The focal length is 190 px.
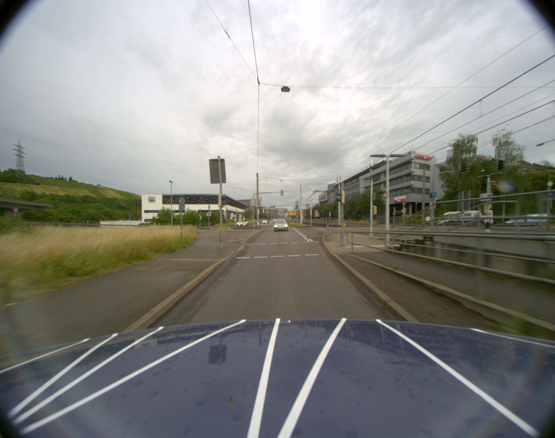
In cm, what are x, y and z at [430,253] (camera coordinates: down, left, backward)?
(99, -456, -587)

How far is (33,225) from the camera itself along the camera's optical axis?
14.8m

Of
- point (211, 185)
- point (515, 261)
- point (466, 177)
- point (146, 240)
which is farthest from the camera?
point (466, 177)

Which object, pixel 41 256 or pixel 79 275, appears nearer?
pixel 79 275

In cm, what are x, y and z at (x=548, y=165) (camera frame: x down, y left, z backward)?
(-1253, -6029, -4359)

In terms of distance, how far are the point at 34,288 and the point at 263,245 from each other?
30.6 ft

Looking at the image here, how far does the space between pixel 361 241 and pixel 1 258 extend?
14298mm

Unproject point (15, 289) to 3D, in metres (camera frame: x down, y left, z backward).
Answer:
(1.31, 5.02, -3.73)

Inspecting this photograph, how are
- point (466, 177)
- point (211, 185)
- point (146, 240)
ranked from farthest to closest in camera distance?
point (466, 177), point (211, 185), point (146, 240)

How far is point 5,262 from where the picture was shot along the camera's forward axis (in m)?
4.80

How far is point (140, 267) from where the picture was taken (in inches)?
251

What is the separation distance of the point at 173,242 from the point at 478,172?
5352 centimetres

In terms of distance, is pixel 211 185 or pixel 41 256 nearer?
pixel 41 256

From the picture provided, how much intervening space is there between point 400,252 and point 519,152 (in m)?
49.6

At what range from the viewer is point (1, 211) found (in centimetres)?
2005

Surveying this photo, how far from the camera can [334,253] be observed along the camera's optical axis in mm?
8620

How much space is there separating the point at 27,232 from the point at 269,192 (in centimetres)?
2608

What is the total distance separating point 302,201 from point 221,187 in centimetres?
3301

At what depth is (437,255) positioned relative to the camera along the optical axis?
5.59m

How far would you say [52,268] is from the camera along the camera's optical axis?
4725 millimetres

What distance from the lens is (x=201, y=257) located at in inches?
331

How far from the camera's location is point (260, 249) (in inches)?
429

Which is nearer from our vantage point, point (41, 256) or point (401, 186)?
point (41, 256)
